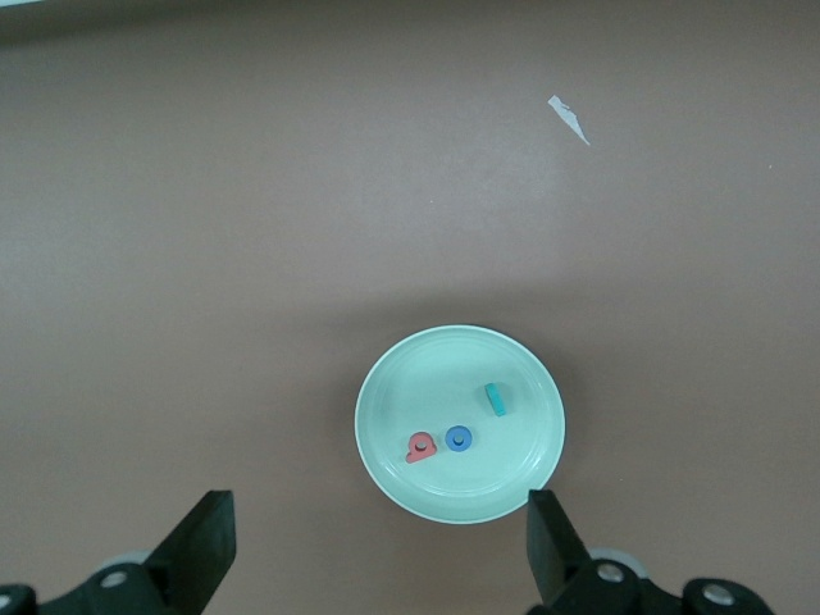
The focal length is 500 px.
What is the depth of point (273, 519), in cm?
52.9
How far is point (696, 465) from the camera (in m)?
0.482
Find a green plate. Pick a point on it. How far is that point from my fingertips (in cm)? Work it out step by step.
Where the fingertips would meet: at (382, 500), depth ~ 16.4 cm
Green plate: at (428, 381), depth ~ 48.6 cm
Forward = object depth - fingertip depth = 48.6 - 16.4 = 32.2 cm
Right of the fingertips ~ 2.4 cm
Down from the fingertips ~ 0.4 cm
Straight-line distance = sqrt(forward**2 + right**2 + down**2) = sqrt(32.2**2 + 2.4**2 + 0.4**2) = 32.3 cm
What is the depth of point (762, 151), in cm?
43.3
